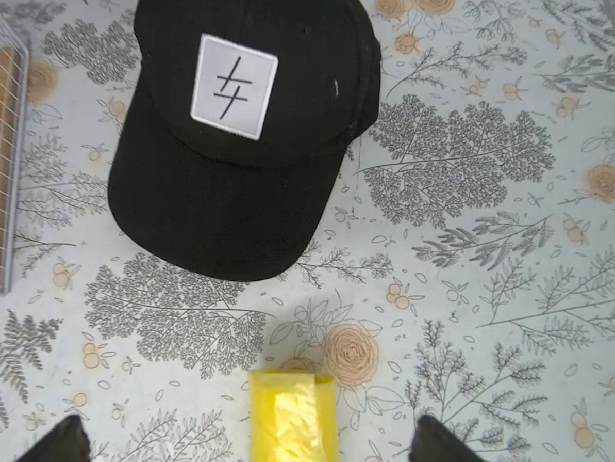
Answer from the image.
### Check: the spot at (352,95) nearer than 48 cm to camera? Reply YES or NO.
YES.

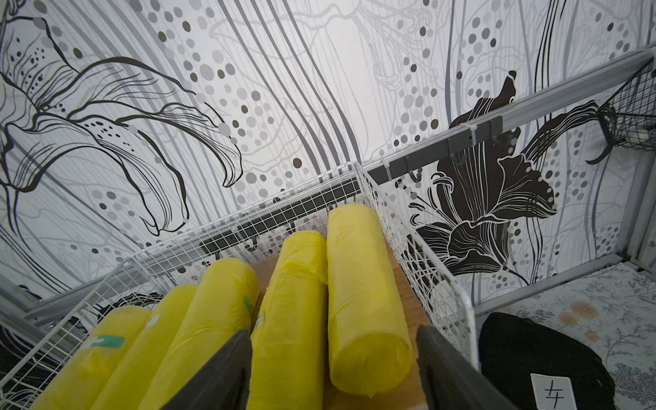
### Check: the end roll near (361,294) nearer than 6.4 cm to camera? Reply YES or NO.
NO.

